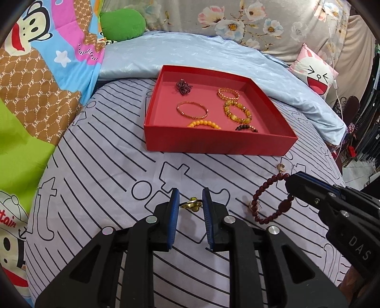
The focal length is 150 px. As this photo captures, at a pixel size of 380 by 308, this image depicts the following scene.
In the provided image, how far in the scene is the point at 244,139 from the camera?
190 millimetres

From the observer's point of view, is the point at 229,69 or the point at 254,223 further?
the point at 229,69

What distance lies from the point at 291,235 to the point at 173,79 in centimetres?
40.6

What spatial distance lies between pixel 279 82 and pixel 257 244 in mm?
612

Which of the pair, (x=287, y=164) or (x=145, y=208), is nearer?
(x=145, y=208)

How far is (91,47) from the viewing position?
12.60 inches

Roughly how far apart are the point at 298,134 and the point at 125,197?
15.33 inches

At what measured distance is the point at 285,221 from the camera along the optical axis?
15.9cm

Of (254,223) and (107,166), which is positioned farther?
(107,166)

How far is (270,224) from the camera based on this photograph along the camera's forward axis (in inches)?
6.16

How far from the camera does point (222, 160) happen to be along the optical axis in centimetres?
20.9

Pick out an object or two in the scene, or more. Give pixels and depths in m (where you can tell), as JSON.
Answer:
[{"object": "red box", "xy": [214, 142], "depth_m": 0.193}, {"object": "dark red bead bracelet", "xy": [268, 201]}]

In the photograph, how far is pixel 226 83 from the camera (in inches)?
13.91

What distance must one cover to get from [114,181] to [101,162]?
0.039 m

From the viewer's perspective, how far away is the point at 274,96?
378 millimetres

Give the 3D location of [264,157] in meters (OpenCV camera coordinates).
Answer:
(0.125, 0.006, 0.225)

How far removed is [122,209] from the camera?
0.478 feet

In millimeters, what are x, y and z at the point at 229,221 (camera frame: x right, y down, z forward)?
(22, 38, 74)
